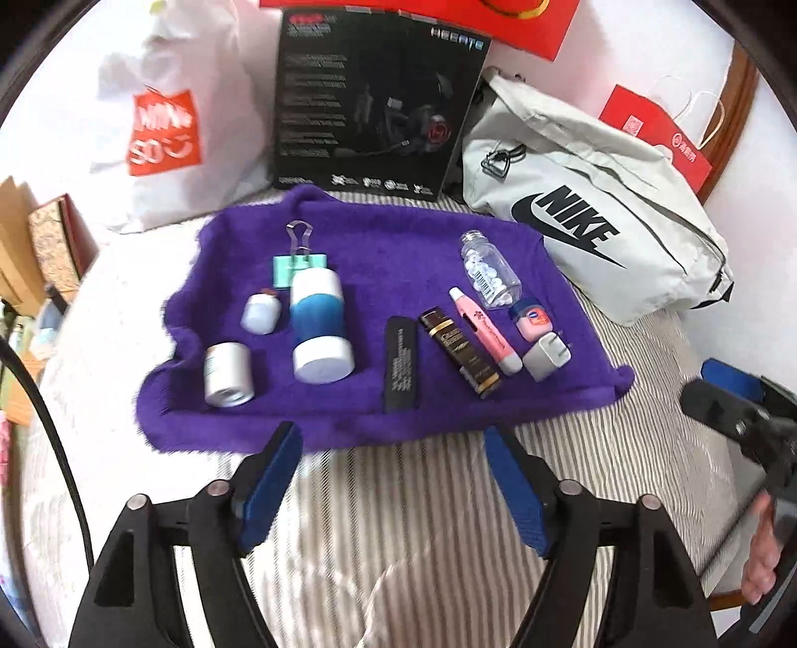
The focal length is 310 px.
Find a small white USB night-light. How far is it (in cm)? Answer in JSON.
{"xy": [260, 313], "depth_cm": 20.0}
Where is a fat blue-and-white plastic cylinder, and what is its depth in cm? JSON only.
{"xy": [320, 324], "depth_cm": 18.7}
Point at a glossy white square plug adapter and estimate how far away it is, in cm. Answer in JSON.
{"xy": [547, 355], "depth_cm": 21.6}
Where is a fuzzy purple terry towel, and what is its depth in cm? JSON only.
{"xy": [399, 259], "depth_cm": 28.0}
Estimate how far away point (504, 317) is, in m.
0.265
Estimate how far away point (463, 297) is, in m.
0.253
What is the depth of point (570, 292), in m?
0.261
